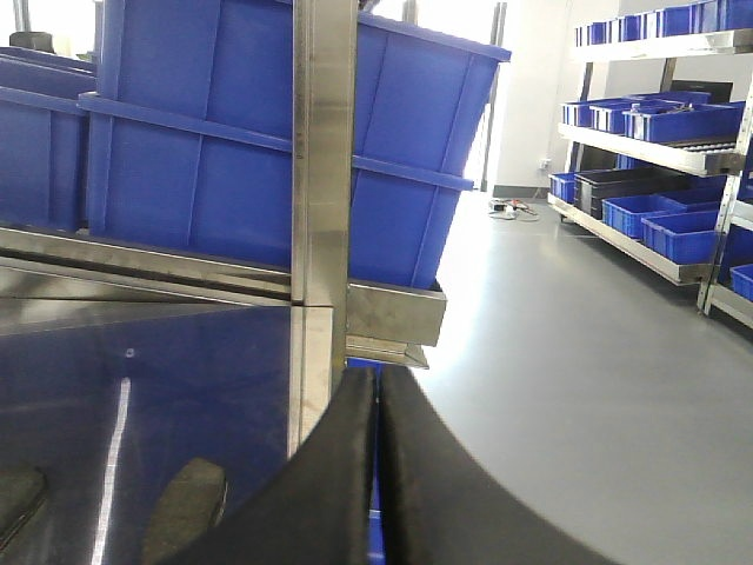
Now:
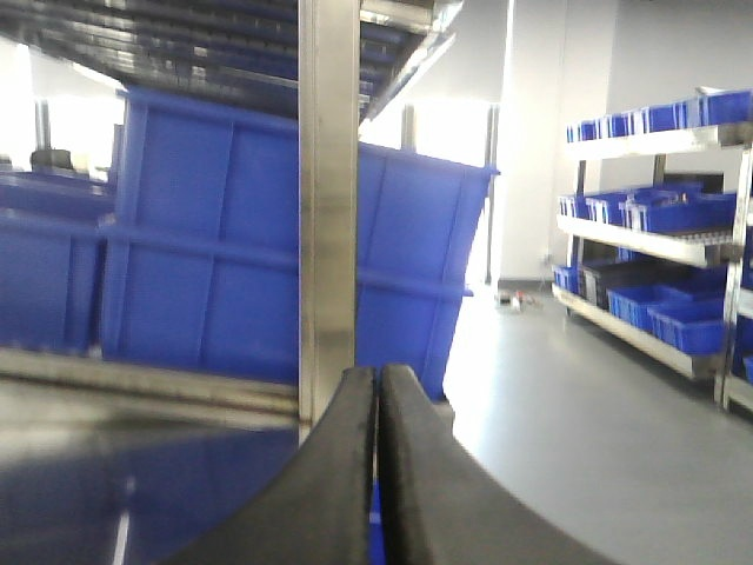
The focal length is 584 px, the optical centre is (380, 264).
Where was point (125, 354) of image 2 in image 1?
[113, 233]
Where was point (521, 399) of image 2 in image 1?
[509, 302]
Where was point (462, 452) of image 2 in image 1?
on the gripper
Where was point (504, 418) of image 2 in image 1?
[491, 319]
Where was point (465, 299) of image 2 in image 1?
[463, 193]
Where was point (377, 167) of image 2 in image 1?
[377, 43]
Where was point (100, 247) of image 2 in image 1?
[83, 123]
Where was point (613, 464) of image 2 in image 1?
[593, 363]
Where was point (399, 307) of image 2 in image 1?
[395, 195]
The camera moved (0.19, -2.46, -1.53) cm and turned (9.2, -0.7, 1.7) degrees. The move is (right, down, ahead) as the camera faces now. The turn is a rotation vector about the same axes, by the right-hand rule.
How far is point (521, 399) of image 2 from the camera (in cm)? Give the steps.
Match in image 1: (509, 302)
Lens distortion: small
With the camera's turn undone = (509, 302) rotated by (-9.2, 0.7, -1.7) degrees = (522, 394)
Parallax in y = 394 - 399 = -5 px, too small to triangulate
Depth by eye: about 277.5 cm
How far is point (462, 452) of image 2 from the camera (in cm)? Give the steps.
Match in image 1: it moves with the camera, so can't triangulate
Depth by eye: about 8.4 cm
